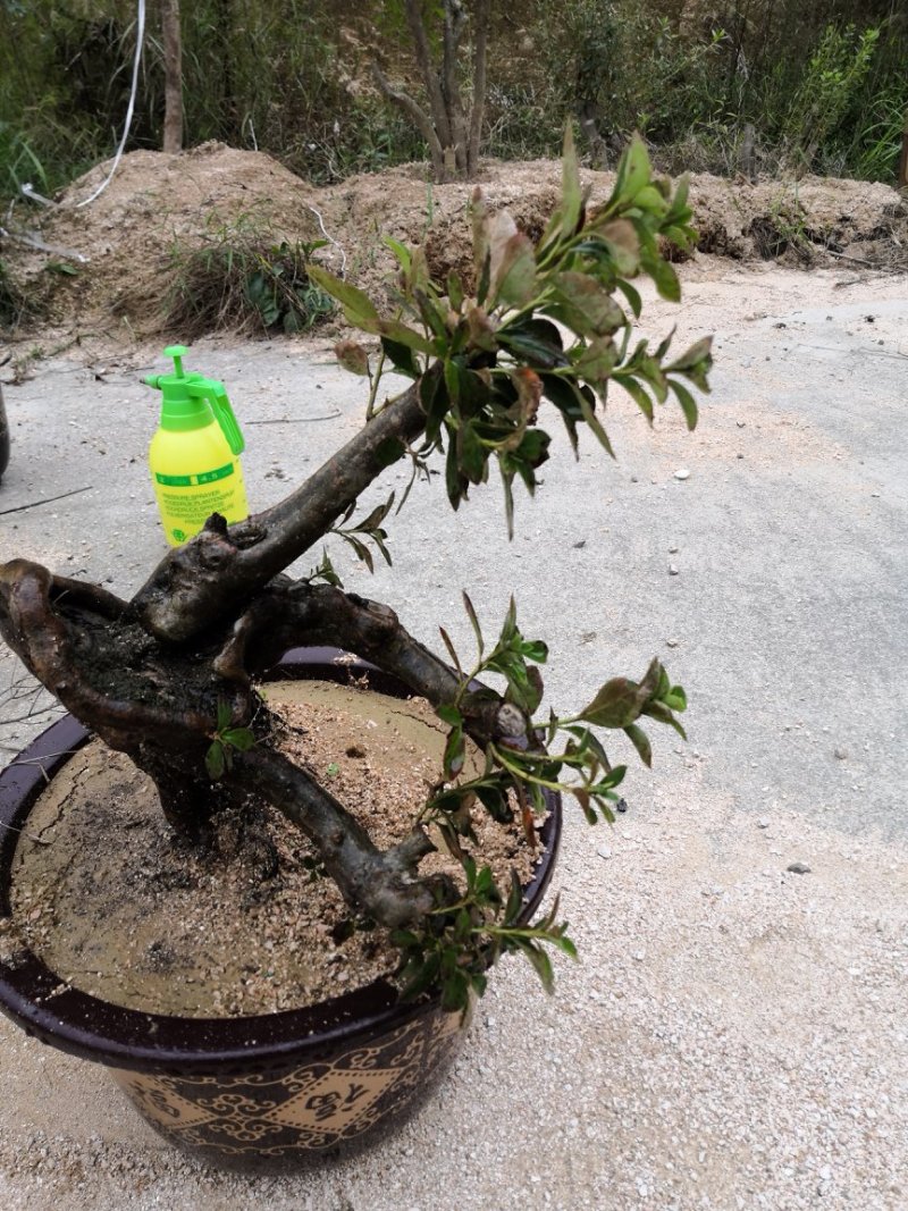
Question: What is the range offset of the yellow sprayer bottle at pixel [195, 452] behind the bare branch at pixel [367, 644], in centimeters?
Answer: 88

Question: How far is the spot at pixel [611, 465] away from the bare branch at pixel [367, 644], in centimeters?
Answer: 174

Question: Camera-wise, the spot at pixel [849, 581] or the spot at pixel [611, 465], which is closer?
Answer: spot at pixel [849, 581]

Question: Depth estimate for the spot at pixel [851, 947], please. I need it in centimeters.
Answer: 166

Question: Please tell me the depth of the spot at pixel [336, 606] as seen from the camera. I need it in centimeters.
Answer: 121

